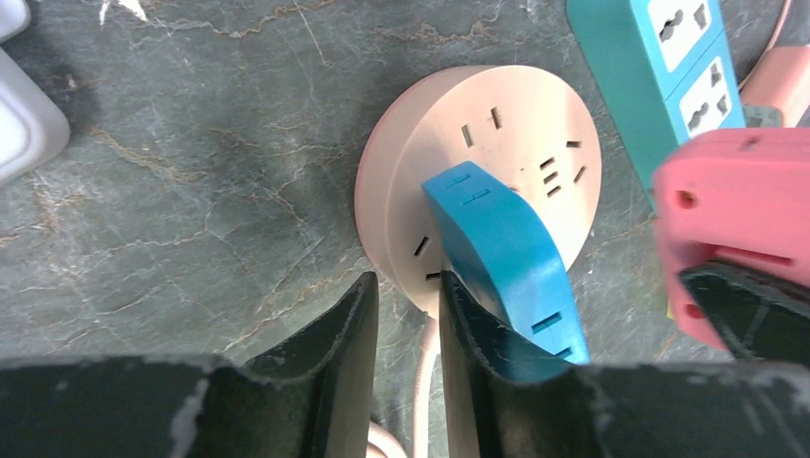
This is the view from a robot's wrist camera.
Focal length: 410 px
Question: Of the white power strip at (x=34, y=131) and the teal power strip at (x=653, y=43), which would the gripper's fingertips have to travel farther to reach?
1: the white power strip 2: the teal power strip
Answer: 2

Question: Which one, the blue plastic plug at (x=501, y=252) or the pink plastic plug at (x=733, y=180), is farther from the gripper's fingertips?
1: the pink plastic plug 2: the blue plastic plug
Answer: 1

